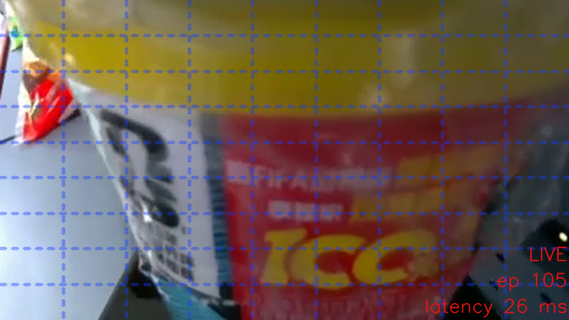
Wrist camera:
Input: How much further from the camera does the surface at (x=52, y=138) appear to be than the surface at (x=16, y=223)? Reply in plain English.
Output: 8 centimeters farther.
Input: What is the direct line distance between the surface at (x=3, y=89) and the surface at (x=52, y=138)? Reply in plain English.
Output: My estimate is 17 centimeters.
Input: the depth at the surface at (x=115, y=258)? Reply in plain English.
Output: 30 centimeters, roughly.
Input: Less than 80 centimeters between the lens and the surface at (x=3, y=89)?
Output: Yes
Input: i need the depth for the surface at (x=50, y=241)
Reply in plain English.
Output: 32 centimeters or so.
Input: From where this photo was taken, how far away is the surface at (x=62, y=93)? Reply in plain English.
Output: It's roughly 44 centimeters from the lens.
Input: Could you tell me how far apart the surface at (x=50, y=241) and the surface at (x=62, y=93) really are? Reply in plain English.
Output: About 18 centimeters.
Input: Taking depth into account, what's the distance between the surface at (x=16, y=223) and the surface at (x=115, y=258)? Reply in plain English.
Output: It comes to 11 centimeters.
